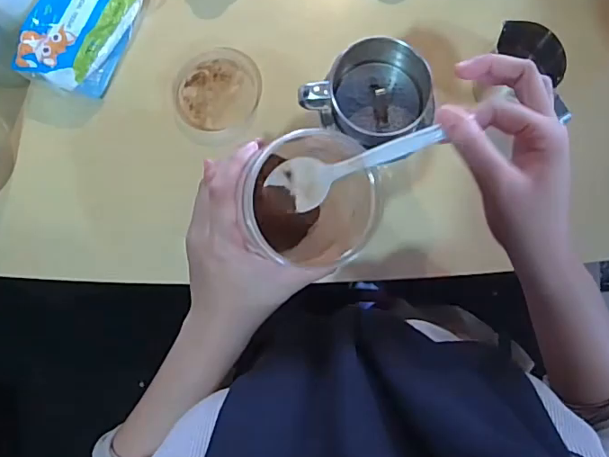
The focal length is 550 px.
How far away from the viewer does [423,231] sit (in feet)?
1.766

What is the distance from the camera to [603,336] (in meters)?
0.353

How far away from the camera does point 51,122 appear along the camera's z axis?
1.899ft

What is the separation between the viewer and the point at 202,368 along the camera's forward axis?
417mm

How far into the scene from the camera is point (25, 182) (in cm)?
57.8
